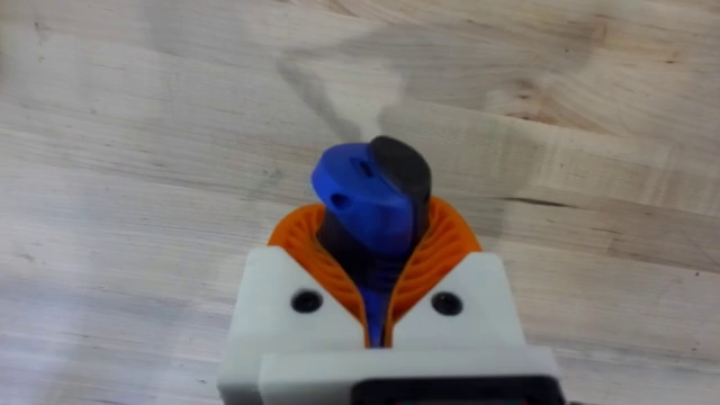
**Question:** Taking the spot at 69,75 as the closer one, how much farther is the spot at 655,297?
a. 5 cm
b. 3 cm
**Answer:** a.

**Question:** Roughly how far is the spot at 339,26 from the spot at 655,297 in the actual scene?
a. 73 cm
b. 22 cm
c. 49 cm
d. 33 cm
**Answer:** d.

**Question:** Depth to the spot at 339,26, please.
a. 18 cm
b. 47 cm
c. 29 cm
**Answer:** c.

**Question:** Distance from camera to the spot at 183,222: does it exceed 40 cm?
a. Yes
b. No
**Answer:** b.

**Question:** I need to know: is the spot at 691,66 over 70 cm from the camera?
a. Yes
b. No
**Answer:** b.

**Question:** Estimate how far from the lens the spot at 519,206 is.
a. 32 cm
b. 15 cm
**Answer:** a.

